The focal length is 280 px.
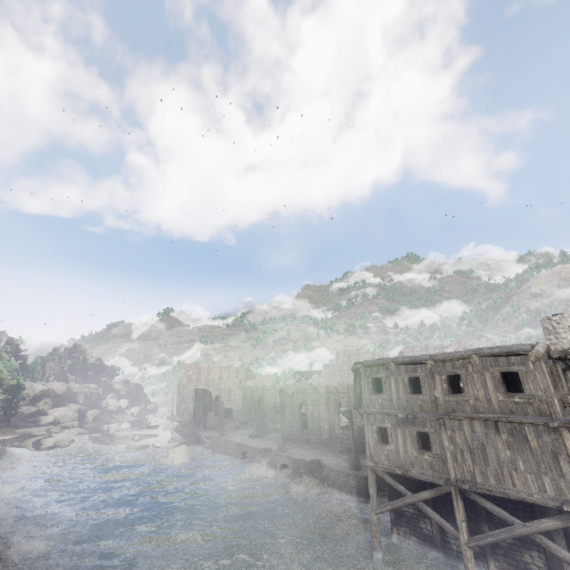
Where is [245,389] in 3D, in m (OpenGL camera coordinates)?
(-10.37, -27.38, -74.56)

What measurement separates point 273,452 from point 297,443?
4.60 metres

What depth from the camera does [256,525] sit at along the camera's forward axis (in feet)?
66.6

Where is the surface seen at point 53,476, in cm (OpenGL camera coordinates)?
(-2724, -2252, -3359)

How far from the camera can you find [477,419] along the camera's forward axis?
43.3ft

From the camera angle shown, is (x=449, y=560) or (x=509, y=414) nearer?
(x=509, y=414)

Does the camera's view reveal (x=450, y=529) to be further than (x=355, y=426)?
No

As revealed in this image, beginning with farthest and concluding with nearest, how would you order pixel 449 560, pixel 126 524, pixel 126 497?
pixel 126 497 > pixel 126 524 > pixel 449 560

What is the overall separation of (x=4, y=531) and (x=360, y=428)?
29.3 meters

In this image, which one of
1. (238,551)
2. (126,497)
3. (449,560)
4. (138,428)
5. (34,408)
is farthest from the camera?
(34,408)

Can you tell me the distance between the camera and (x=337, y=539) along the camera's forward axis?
17.7 m

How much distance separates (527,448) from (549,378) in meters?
3.05

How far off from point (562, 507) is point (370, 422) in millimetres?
8443

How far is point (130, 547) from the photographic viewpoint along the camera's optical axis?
18531 mm

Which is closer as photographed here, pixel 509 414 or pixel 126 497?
pixel 509 414

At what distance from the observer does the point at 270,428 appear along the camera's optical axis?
137 ft

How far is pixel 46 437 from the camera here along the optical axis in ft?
188

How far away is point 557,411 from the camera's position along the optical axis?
446 inches

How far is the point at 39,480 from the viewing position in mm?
31781

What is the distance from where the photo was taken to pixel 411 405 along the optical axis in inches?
620

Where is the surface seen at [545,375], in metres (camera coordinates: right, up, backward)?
(10.80, -3.75, -11.82)

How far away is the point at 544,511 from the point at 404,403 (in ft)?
22.1

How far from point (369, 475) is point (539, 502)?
25.7 ft
